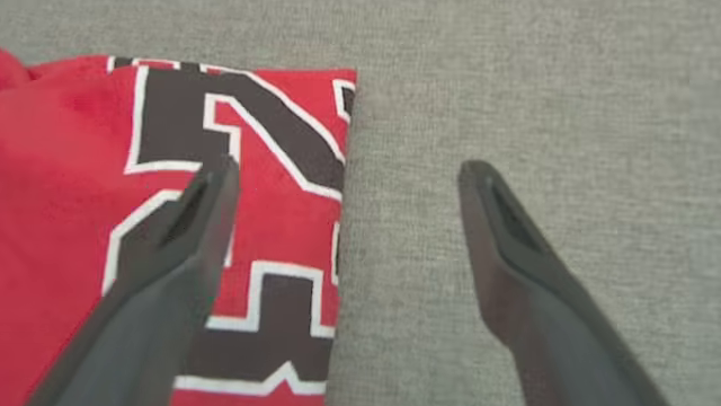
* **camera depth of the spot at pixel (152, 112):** 14.3cm
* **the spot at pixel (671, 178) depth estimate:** 16.7cm
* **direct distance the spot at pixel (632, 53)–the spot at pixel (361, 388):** 13.4cm
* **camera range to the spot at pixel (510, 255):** 8.3cm
